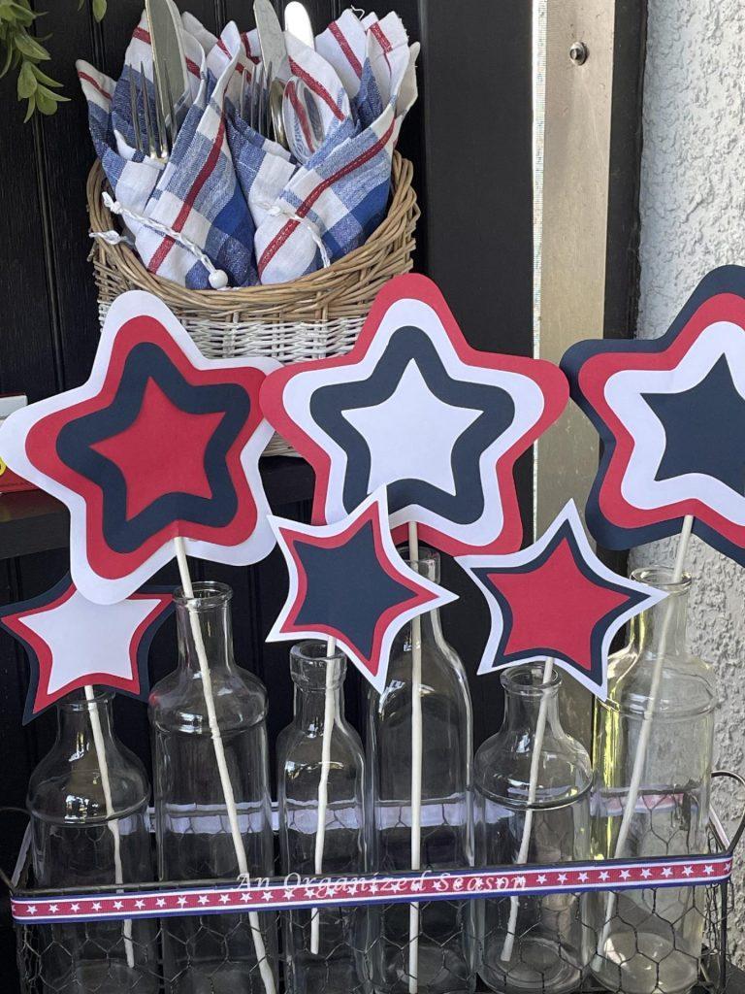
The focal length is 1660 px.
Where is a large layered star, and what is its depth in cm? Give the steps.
Position in the image: (419, 421)
Opposite edges: (279, 371), (514, 460)
Span in the image = sqrt((514 - 279)^2 + (460 - 371)^2) = 251 px
Real span ≈ 13.4 cm
Distance from the camera = focal length * real span / span in the image = 1660 * 13.4 / 251 = 88.6 cm
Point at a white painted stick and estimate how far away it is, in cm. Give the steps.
Position in the image: (647, 730)
Opposite edges: (599, 953), (689, 514)
Span in the image = sqrt((689 - 599)^2 + (953 - 514)^2) = 448 px
Real span ≈ 24.4 cm
Distance from the camera = focal length * real span / span in the image = 1660 * 24.4 / 448 = 90.4 cm
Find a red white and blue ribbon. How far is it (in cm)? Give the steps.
Position in the image: (373, 888)
Opposite edges: (16, 913), (731, 869)
Span in the image = sqrt((731 - 16)^2 + (913 - 869)^2) = 716 px
Real span ≈ 37.8 cm
Distance from the camera = focal length * real span / span in the image = 1660 * 37.8 / 716 = 87.6 cm
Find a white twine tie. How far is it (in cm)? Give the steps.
Position in the image: (162, 230)
Opposite edges: (101, 199), (226, 275)
Span in the image = sqrt((226 - 101)^2 + (275 - 199)^2) = 146 px
Real span ≈ 8.2 cm
Distance from the camera = focal length * real span / span in the image = 1660 * 8.2 / 146 = 93.2 cm
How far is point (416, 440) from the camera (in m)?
0.882
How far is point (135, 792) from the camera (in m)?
0.921
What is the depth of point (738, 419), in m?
0.884
